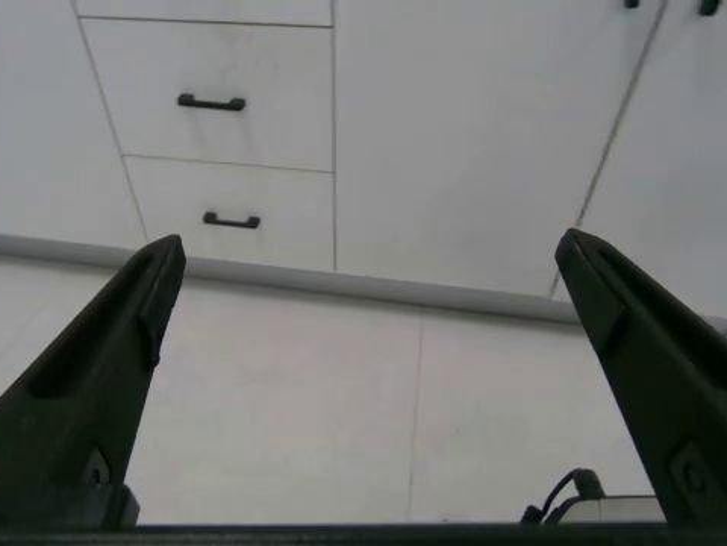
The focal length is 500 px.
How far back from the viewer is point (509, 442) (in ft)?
2.599

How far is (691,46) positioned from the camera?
2.031 ft

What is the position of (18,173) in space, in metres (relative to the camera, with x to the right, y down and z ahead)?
(-0.644, -0.185, 0.889)

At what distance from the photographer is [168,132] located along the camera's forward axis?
2.584 ft

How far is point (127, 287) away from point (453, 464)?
74.5 centimetres

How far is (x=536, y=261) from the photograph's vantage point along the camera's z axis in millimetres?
852

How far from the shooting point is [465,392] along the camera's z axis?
0.853 meters

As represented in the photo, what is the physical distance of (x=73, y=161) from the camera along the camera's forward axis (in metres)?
0.851

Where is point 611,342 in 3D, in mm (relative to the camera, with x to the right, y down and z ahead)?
(53, 15, 108)

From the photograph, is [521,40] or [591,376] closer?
[521,40]

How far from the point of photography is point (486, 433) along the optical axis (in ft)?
2.629

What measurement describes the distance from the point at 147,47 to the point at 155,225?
0.325m

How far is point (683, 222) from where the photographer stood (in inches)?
30.38

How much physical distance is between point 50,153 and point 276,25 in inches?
19.43

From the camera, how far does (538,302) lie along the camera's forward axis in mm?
955

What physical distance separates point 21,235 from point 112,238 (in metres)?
0.217

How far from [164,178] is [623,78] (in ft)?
2.337

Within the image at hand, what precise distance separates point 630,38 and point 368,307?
1.937ft

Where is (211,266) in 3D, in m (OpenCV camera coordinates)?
(-0.311, -0.012, 0.995)

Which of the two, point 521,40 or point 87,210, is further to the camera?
point 87,210

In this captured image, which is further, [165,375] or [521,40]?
[165,375]
